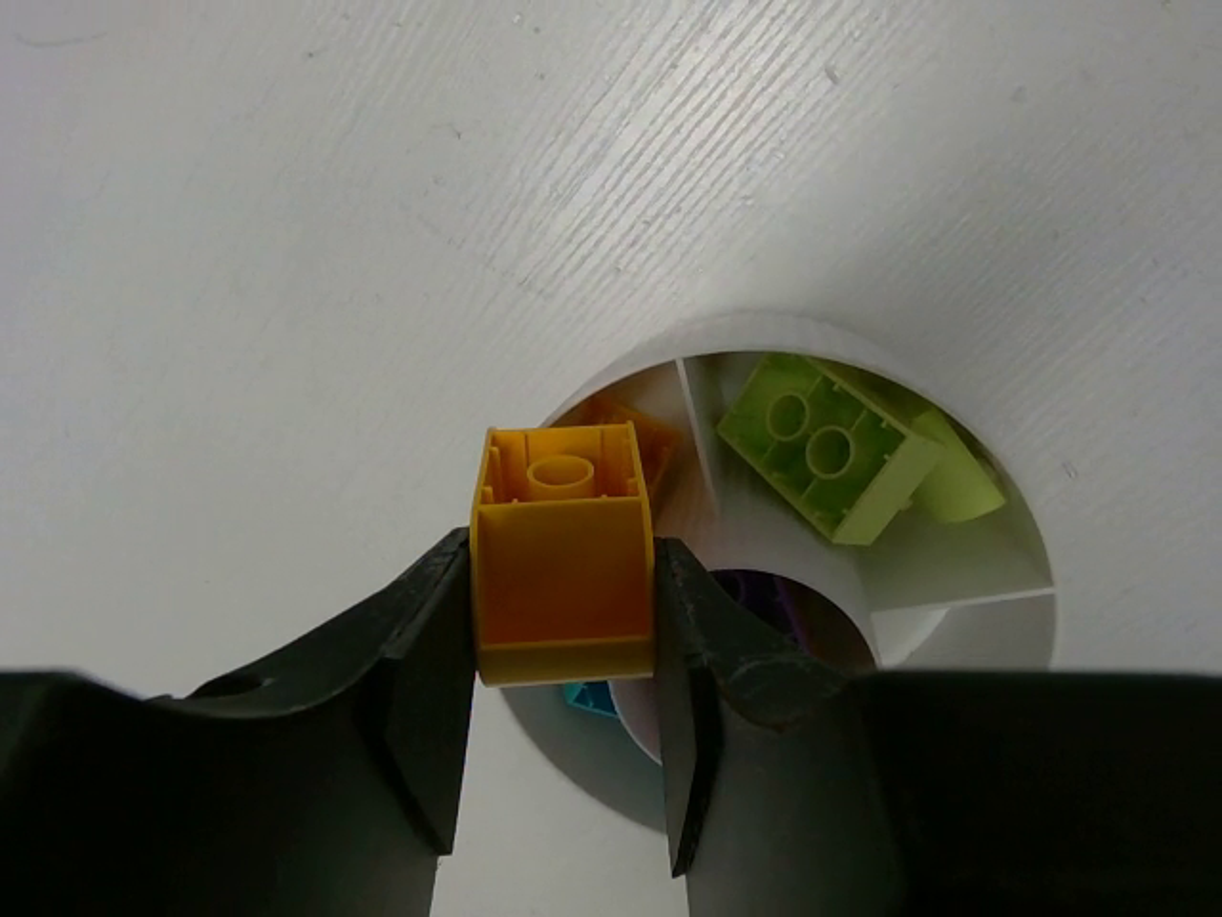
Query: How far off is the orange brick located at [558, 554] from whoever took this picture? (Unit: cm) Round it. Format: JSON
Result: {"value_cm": 14}
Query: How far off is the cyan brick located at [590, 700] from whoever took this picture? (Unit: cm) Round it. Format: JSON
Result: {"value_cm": 24}
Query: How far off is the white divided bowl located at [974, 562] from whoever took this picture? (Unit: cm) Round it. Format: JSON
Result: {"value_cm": 18}
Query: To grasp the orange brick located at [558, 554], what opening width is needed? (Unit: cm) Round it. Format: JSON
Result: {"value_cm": 3}
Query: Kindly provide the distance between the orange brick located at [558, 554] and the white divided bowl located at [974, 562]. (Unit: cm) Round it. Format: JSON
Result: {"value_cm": 11}
